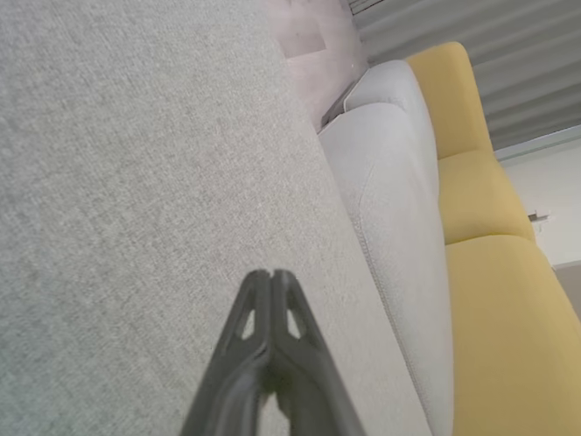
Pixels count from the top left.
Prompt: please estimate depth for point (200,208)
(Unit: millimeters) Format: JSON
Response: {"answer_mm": 195}

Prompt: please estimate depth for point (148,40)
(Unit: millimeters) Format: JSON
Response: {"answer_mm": 200}

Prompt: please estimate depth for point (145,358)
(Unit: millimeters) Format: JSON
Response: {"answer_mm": 141}

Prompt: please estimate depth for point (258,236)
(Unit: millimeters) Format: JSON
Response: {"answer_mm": 236}

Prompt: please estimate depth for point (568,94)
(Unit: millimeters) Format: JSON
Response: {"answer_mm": 3136}

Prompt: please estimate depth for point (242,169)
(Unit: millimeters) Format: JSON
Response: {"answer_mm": 243}

